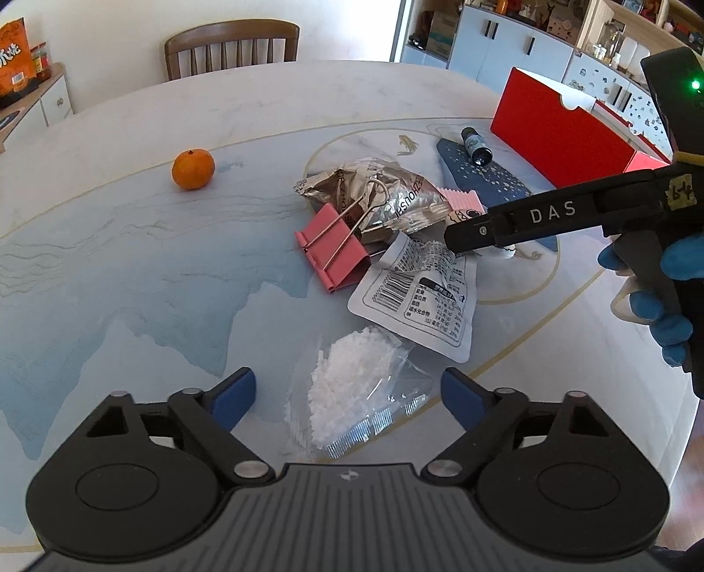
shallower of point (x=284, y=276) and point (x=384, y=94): Point (x=284, y=276)
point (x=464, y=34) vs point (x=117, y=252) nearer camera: Point (x=117, y=252)
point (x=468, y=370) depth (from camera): 18.0 cm
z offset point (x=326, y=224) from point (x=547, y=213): 6.9 cm
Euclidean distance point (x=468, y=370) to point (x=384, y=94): 42.5 cm
